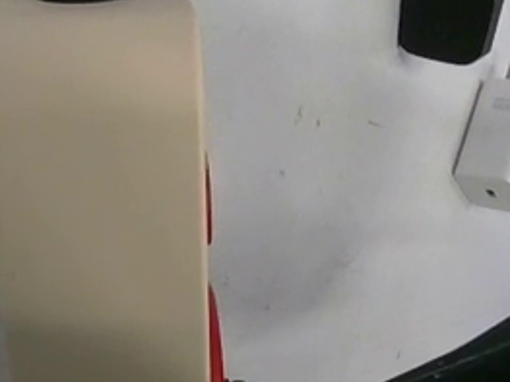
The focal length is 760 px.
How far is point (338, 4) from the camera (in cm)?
26.1
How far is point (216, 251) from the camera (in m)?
0.23
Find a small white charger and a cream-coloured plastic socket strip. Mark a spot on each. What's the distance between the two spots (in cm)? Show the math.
Small white charger: at (501, 159), depth ≈ 38.3 cm
Cream-coloured plastic socket strip: at (86, 105), depth ≈ 8.6 cm
Offset in the image plane ≈ 17.8 cm
Depth offset = 38.3 - 8.6 = 29.7 cm
Total distance = √(offset in the image plane² + depth offset²) = √(17.8² + 29.7²) = 34.6 cm
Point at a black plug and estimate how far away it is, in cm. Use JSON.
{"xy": [452, 0], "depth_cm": 28.7}
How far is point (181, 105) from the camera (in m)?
0.09
